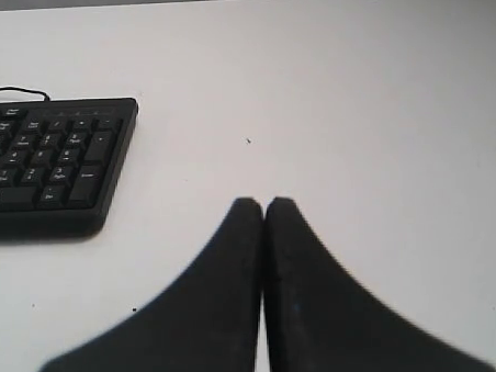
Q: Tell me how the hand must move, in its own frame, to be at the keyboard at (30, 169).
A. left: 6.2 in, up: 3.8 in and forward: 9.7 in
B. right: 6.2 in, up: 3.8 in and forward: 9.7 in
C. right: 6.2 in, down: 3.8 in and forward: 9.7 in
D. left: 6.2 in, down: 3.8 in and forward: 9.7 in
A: D. left: 6.2 in, down: 3.8 in and forward: 9.7 in
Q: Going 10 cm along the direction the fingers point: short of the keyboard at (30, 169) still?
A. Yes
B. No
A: A. Yes
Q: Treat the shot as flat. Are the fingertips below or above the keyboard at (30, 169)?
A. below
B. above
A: A. below
